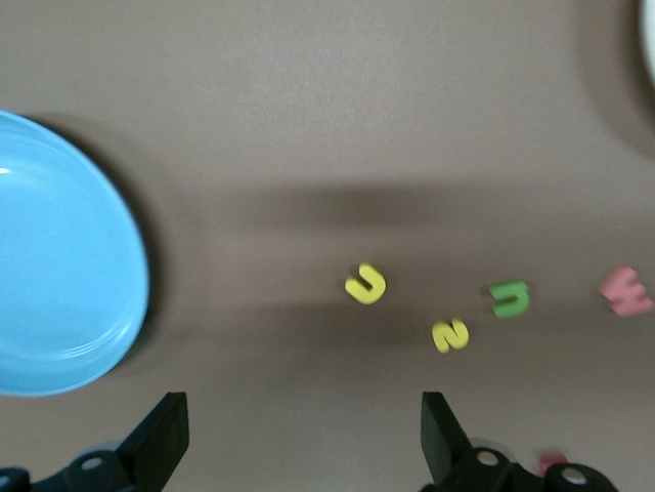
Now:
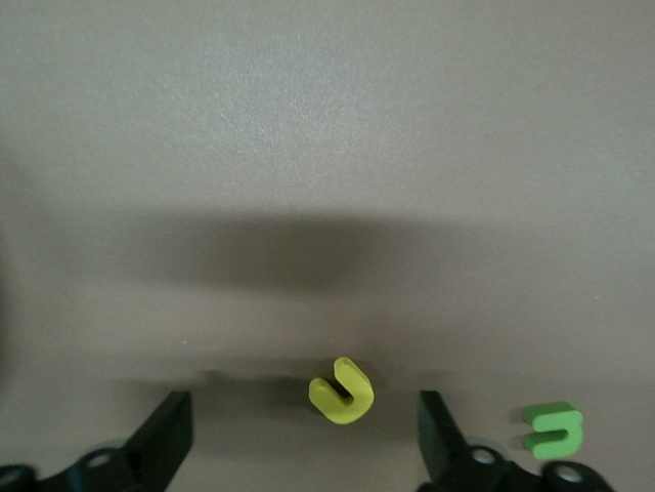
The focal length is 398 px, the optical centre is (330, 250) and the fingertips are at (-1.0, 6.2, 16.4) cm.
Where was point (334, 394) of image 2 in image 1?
[361, 285]
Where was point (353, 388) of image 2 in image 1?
[372, 281]
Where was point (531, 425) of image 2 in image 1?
[492, 294]
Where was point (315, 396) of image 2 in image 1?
[349, 287]
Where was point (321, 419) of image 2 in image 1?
[355, 303]
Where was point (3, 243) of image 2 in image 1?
[162, 216]
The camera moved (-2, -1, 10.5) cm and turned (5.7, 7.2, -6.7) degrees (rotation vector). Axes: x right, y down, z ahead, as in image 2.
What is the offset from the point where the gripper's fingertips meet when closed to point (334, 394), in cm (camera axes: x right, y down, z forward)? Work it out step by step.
Match in image 1: (361, 285)
Lens distortion: small
Corrected for the turn = (361, 285) rotated by (-5.7, -7.2, 6.7) degrees = (304, 326)
Disparity in y = 326 − 394 = -68 px
Pixels from centre = 326 − 250 = 76 px
Depth = (focal length × move down − pixels from centre × move ahead) / disparity = (398 × (-1) − 76 × 10.5) / (-68) = (-398 − 798) / (-68) = -1196 / (-68) = 17.6 cm
Right of the camera = (x − centre x) × depth / focal length = (334 − 330) × 17.6 / 398 = 0.2 cm
Down from the camera = (y − centre y) × depth / focal length = (394 − 250) × 17.6 / 398 = 6.4 cm
Offset = (right, down, depth) − fingertips = (0.2, 6.4, 17.6) − (-1.0, 6.2, 16.4) = (1.2, 0.2, 1.2) cm
Between the fingers? maybe
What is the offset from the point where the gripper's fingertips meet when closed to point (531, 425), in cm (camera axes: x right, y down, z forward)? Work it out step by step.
Match in image 1: (492, 294)
Lens distortion: small
Corrected for the turn = (492, 294) rotated by (-5.7, -7.2, 6.7) degrees = (430, 347)
Disparity in x = 430 − 531 = -101 px
Pixels from centre = 430 − 330 = 100 px
Depth = (focal length × move right − pixels from centre × move ahead) / disparity = (398 × (-2) − 100 × 10.5) / (-101) = (-796 − 1050) / (-101) = -1846 / (-101) = 18.3 cm
Right of the camera ≈ 9.4 cm
Down from the camera ≈ 8.2 cm
Offset = (right, down, depth) − fingertips = (9.4, 8.2, 18.3) − (-1.0, 6.2, 16.4) = (10.4, 2.0, 1.9) cm
Between the fingers? no
